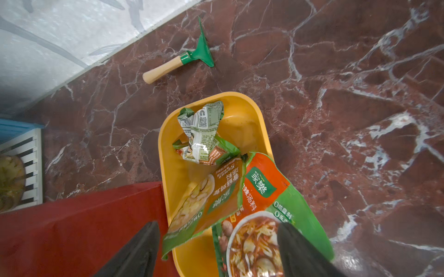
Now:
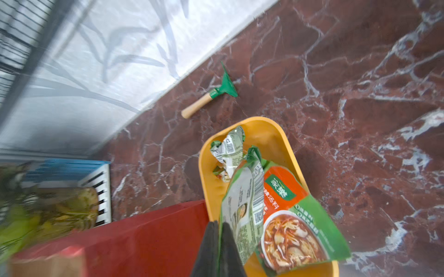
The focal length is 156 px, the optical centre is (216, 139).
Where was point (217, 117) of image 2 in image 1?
[187, 88]
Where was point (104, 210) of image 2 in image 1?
[33, 186]
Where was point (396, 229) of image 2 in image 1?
[348, 221]
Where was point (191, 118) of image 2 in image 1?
[155, 84]
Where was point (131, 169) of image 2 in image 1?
[73, 138]
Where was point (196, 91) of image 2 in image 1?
[164, 51]
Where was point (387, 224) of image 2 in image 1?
[342, 216]
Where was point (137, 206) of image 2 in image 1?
[79, 183]
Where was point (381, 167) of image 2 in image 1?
[346, 163]
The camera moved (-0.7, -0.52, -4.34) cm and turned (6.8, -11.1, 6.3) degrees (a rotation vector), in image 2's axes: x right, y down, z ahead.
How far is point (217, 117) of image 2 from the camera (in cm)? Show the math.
Same point in image 1: (187, 88)
Lens distortion: small
With the camera's turn undone = (187, 88) rotated by (-6.8, 11.1, -6.3) degrees = (214, 110)
Parallax in y = 110 − 117 = -7 px, too small to triangulate
Depth by eye ≈ 37.7 cm
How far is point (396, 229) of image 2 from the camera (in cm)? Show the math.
Same point in image 1: (348, 221)
Lens distortion: small, but non-square pixels can throw off triangulation
Depth by eye ≈ 20.8 cm
